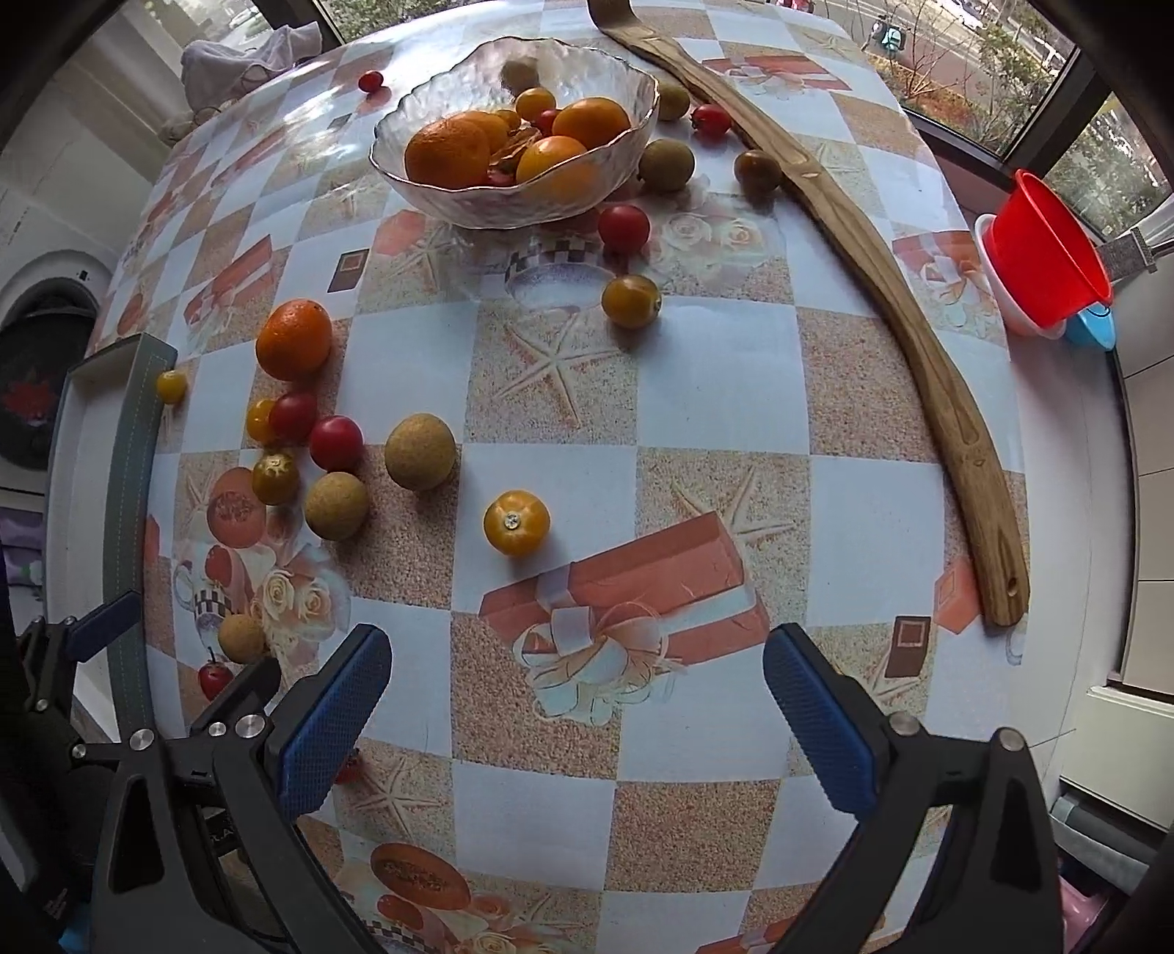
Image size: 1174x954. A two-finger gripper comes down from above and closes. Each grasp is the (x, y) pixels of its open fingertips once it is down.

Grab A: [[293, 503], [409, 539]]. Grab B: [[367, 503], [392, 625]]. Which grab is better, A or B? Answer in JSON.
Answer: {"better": "A", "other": "finger_hits_object"}

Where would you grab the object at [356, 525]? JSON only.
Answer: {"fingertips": [[341, 568], [357, 450]]}

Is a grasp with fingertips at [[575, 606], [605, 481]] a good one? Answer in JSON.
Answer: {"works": false, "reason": "misses"}

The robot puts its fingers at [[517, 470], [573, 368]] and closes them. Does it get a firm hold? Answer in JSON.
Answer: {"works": false, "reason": "misses"}

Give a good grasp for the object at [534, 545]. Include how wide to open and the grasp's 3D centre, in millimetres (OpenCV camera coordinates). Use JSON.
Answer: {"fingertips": [[510, 585], [537, 462]], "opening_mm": 44, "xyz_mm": [-18, 8, 156]}

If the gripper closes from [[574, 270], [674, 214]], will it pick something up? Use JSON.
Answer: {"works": true}

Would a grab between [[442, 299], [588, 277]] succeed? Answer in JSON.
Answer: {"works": false, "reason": "misses"}

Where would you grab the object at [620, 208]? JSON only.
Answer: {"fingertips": [[575, 241], [674, 239]]}

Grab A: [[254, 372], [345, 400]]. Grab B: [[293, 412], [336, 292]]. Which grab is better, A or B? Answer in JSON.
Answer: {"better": "B", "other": "slips"}

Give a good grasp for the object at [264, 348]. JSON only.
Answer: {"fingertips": [[276, 405], [343, 295]]}

